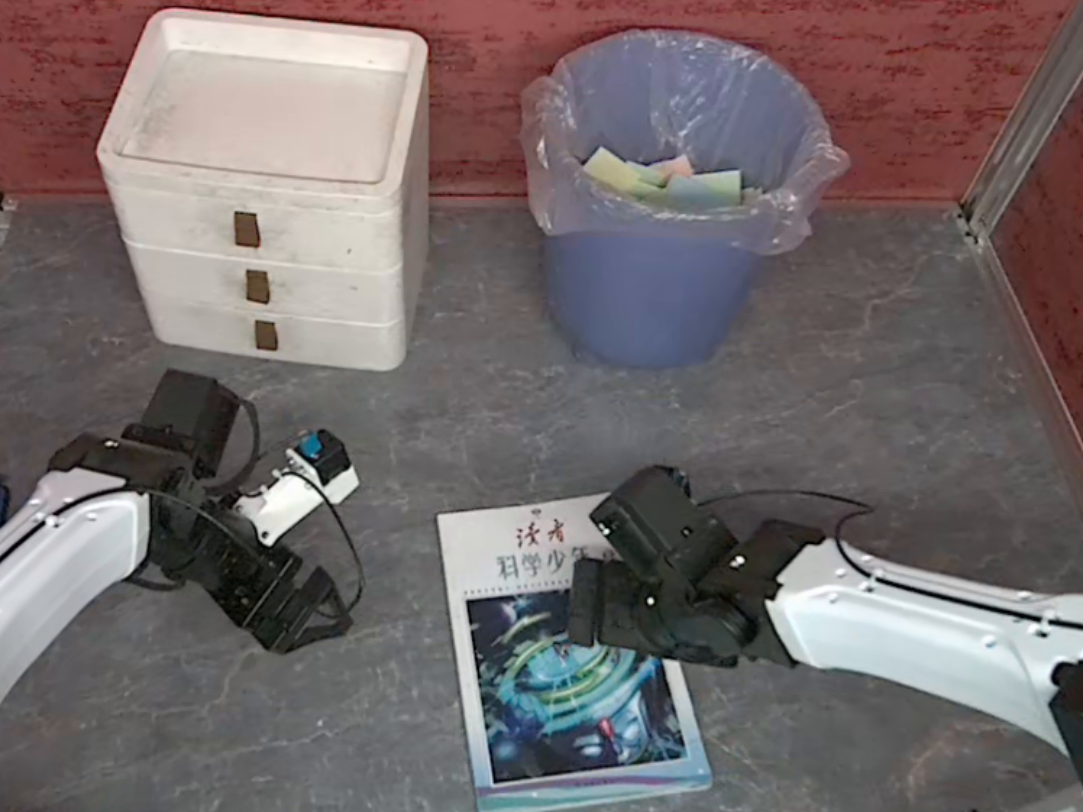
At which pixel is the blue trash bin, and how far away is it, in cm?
(649, 287), 98.3 cm
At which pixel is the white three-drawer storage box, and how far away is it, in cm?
(267, 174), 91.6 cm
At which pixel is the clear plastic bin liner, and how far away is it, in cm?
(647, 132), 106.3 cm
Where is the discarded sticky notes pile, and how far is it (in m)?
(669, 178), 1.066 m
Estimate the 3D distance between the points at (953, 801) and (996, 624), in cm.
41.4
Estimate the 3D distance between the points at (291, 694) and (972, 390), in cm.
73.9
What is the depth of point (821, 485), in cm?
100.4
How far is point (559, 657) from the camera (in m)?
0.886
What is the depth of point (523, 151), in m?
0.935
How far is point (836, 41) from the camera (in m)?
1.095
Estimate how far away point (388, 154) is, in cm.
92.0
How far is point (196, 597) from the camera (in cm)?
92.6
